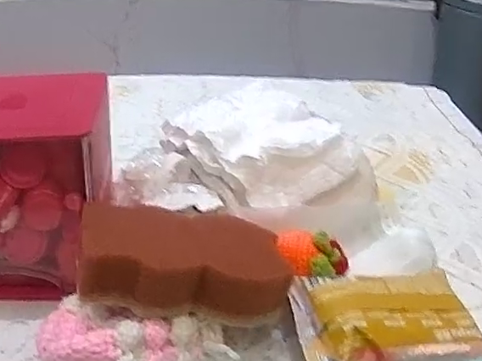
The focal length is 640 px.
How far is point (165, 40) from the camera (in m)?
1.777
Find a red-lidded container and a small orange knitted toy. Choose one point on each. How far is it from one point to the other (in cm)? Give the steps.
Red-lidded container: at (5, 158), depth ≈ 36.1 cm
Small orange knitted toy: at (311, 254), depth ≈ 38.2 cm
Gap in the image plane ≈ 19.1 cm
Depth gap = 38.2 − 36.1 = 2.1 cm
Total distance = √(gap in the image plane² + depth gap²) = √(19.1² + 2.1²) = 19.2 cm
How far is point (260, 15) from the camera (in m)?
1.714
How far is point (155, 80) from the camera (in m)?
0.743
